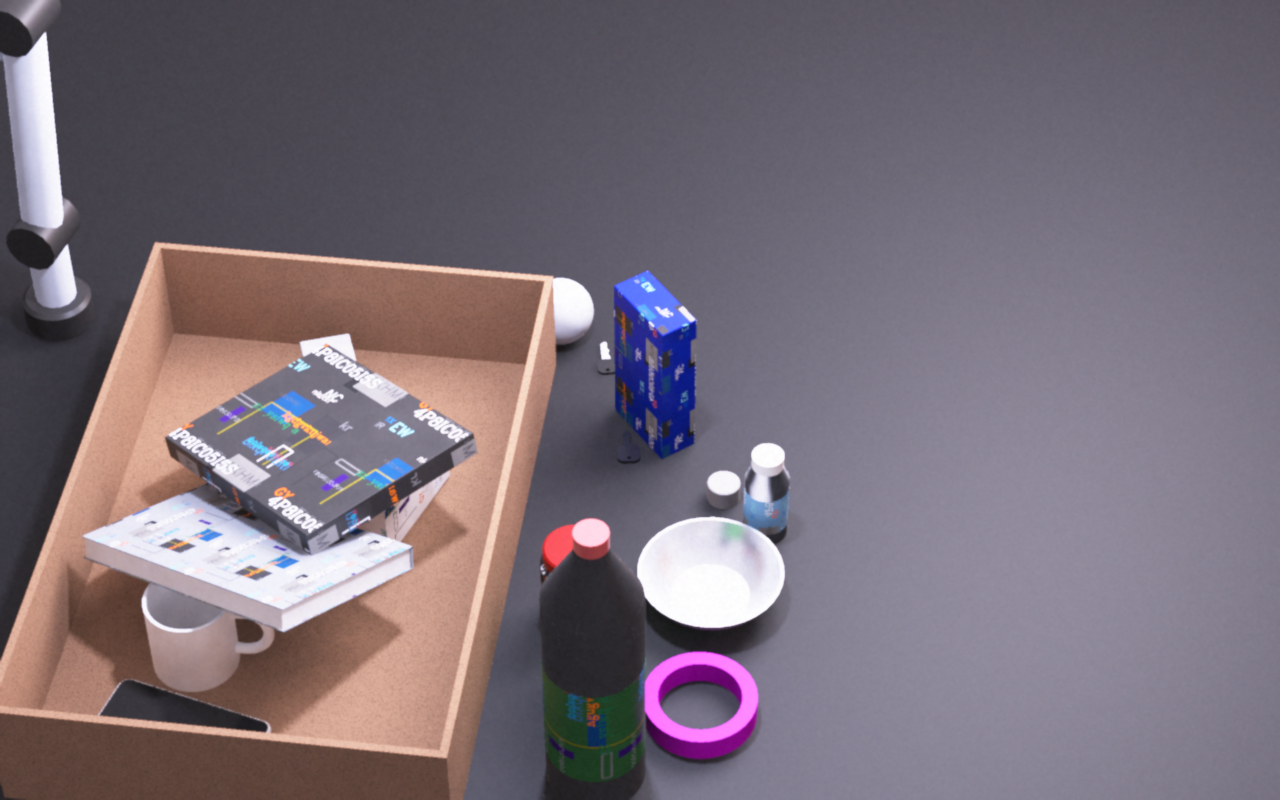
What distance is the bottle at (593, 671) from the camera at? -> 2.42 meters
For this image, determine the depth of the cylinder at (723, 490). -> 2.79 meters
Distance of the spot at pixel (1143, 541) from the lens? -> 2.77 meters
What is the true 3D distance from the key at (605, 362) to the spot at pixel (203, 278)? -> 0.41 meters
